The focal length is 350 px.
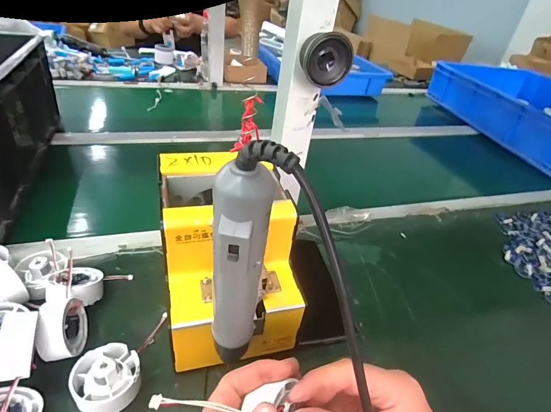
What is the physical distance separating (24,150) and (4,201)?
0.133m

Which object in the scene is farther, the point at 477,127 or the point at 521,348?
the point at 477,127

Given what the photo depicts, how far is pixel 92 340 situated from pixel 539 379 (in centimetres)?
48.2

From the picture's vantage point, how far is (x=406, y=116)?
129.4cm

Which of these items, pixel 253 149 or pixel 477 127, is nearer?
pixel 253 149

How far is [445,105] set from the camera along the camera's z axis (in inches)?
43.94

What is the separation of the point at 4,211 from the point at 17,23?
0.738m

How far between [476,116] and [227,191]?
107.0cm

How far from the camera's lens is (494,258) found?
544 mm

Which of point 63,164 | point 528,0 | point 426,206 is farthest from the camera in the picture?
point 528,0

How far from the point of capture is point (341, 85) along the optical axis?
3.724 feet

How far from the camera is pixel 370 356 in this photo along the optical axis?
1.254 ft

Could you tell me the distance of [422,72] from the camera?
134.8 centimetres

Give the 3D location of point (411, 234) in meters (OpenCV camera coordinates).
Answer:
(0.218, 0.046, 0.555)

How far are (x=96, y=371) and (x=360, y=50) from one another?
103.95 inches

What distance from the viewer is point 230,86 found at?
41.59 inches

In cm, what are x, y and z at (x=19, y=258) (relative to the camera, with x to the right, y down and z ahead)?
(-30.8, 6.4, 41.5)

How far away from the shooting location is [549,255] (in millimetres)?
548

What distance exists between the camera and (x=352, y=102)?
3.945 ft

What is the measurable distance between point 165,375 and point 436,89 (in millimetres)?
1204

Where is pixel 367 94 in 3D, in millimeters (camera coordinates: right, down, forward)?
(305, -370, 1140)

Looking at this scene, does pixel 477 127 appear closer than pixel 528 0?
Yes

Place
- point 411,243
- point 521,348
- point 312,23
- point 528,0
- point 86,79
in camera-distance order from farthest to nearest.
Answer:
point 528,0 → point 86,79 → point 411,243 → point 521,348 → point 312,23
